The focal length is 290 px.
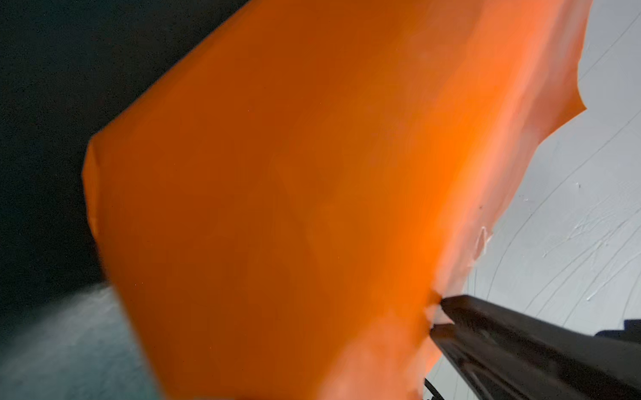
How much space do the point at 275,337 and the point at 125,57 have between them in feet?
0.284

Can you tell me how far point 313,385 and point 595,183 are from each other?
28.66 inches

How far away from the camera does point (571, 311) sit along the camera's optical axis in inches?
24.53

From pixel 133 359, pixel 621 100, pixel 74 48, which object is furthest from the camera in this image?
pixel 621 100

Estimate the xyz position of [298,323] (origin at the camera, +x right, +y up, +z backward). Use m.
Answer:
(-0.008, -0.038, -0.097)

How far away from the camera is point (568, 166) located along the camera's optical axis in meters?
0.610

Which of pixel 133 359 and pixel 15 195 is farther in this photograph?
pixel 133 359

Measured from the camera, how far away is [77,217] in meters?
0.069

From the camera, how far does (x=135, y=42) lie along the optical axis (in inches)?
2.61

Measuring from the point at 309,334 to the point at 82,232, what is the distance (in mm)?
74

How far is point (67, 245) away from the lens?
6.9cm

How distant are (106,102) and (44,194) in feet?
0.084

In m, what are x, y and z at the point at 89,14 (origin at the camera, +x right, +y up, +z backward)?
(-0.053, 0.039, -0.057)

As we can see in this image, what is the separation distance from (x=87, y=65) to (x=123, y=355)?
8.7cm

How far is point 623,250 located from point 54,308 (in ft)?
2.603

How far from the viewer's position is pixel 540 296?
25.36 inches

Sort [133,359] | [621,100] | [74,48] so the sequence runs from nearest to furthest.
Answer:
[74,48], [133,359], [621,100]

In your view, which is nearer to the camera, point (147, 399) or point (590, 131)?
point (147, 399)

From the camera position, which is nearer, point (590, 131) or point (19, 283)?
point (19, 283)

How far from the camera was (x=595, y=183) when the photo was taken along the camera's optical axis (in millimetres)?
595

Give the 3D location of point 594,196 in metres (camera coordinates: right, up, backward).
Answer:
(0.500, 0.008, -0.596)

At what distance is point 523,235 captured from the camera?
2.134 ft

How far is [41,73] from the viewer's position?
5.4 cm
